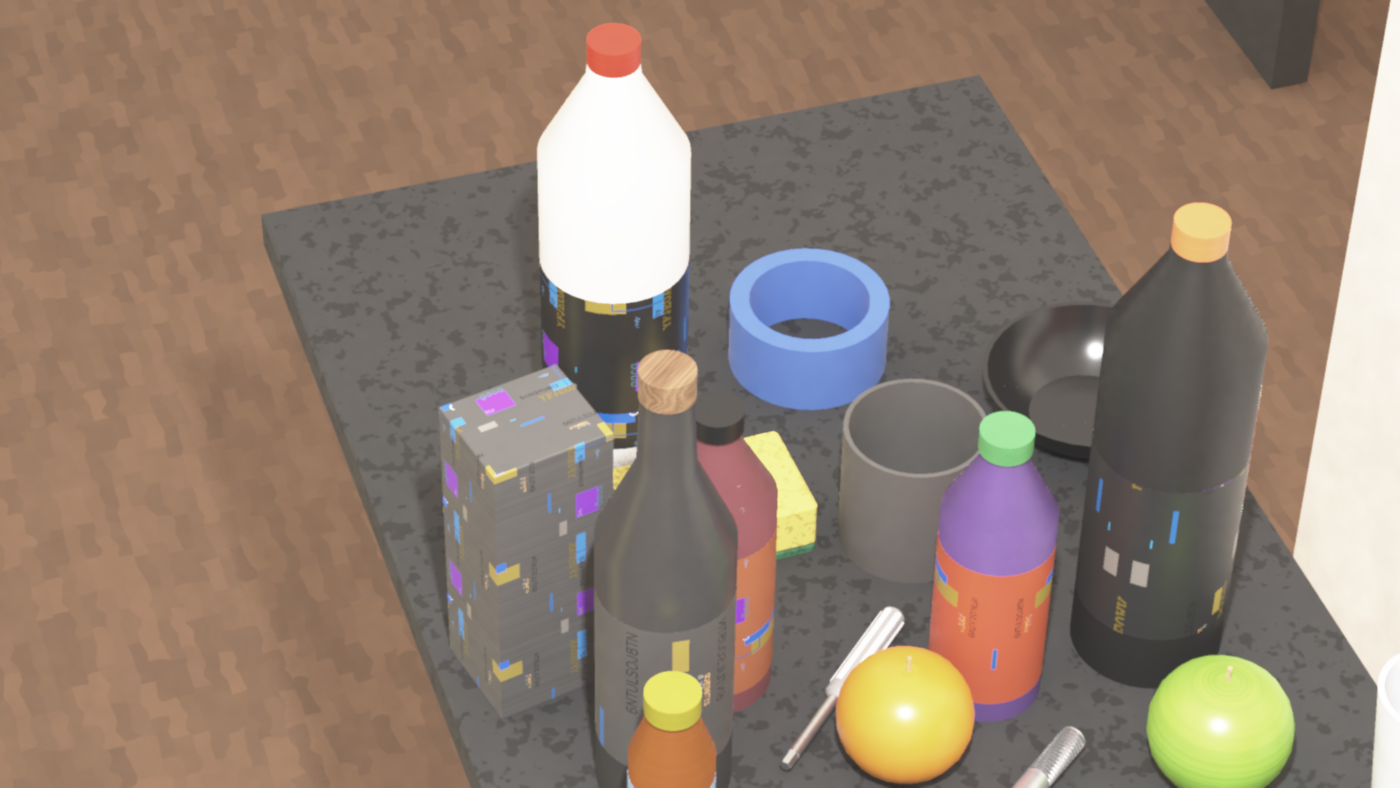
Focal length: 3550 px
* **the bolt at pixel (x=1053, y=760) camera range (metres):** 2.0
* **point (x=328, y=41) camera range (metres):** 4.0
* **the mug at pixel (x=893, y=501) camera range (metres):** 2.1
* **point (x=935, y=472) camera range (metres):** 2.2
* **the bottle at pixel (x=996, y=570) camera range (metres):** 1.9
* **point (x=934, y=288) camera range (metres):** 2.3
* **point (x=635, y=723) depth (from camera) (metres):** 1.9
